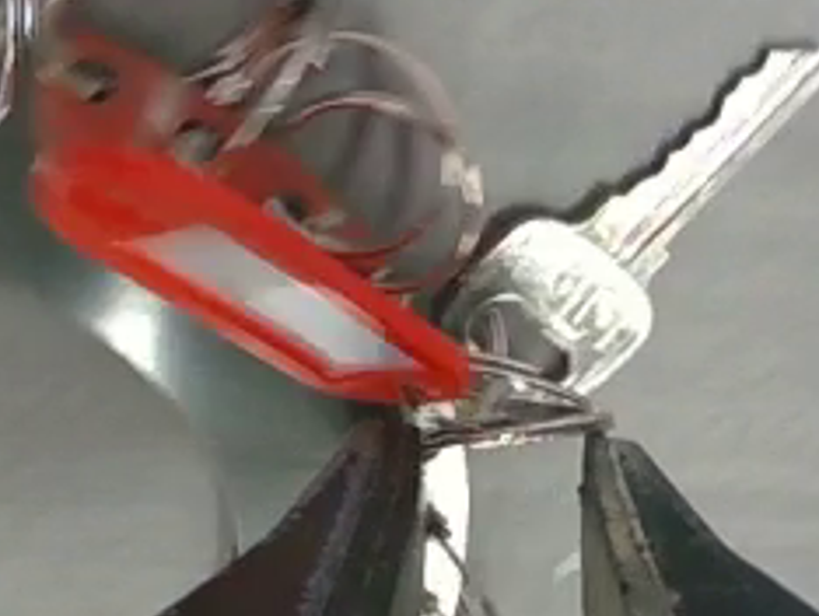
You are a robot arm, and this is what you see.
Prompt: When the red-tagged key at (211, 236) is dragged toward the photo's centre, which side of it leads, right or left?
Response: Right.

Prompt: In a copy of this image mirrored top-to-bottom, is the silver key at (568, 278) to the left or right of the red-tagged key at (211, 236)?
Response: Right.

